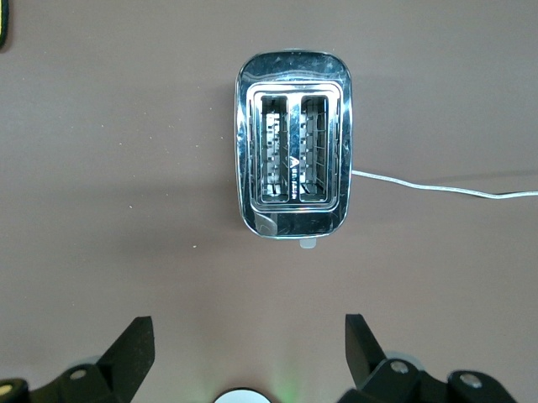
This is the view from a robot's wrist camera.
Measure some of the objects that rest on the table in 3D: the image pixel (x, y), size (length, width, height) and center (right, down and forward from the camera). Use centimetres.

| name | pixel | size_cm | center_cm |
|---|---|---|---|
| silver toaster | [293, 127] | [27.2, 15.0, 18.0] | [3.2, -7.0, 51.5] |

